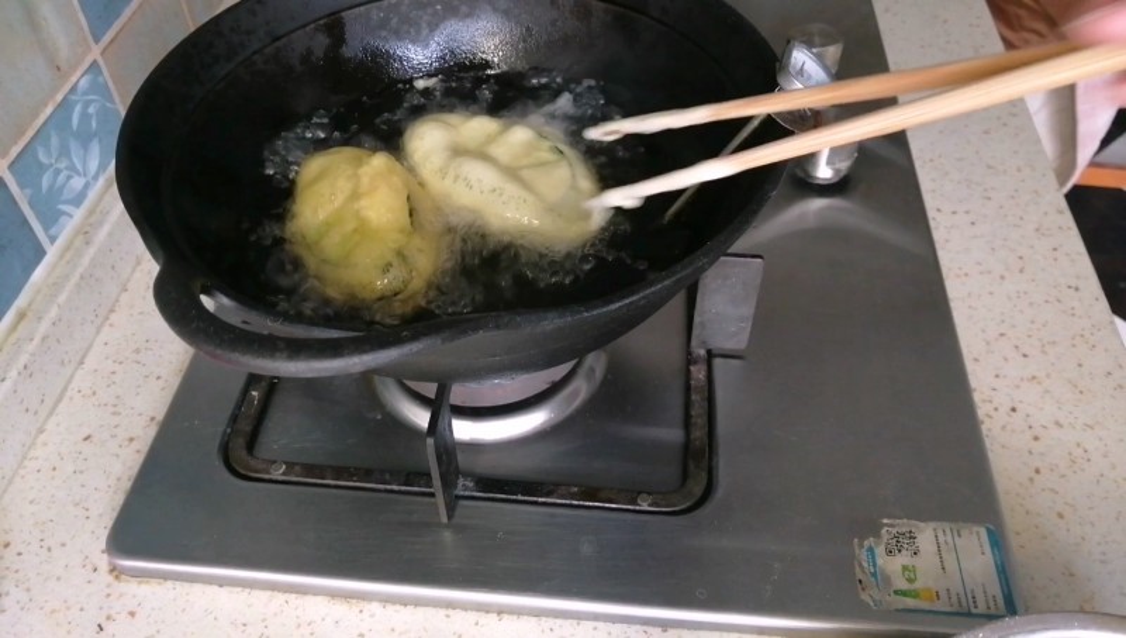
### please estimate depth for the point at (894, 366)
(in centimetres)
56.2

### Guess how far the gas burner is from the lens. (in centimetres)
54.2

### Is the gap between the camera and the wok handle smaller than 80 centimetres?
yes

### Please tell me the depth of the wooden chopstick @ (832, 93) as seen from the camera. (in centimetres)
48.4

